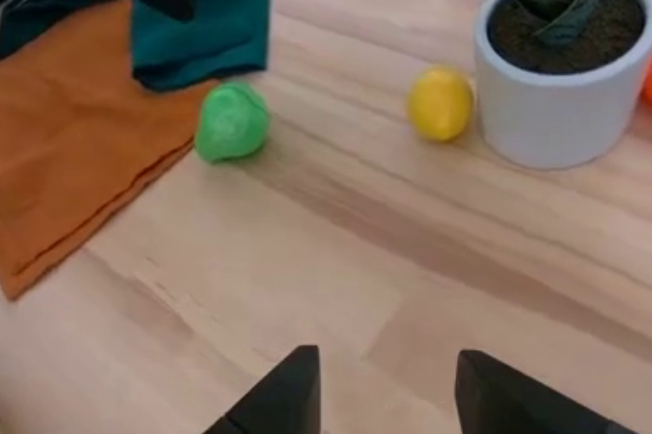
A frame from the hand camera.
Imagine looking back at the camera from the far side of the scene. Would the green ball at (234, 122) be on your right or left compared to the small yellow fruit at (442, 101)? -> right
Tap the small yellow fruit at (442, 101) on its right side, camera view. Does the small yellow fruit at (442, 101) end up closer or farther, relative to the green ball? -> closer
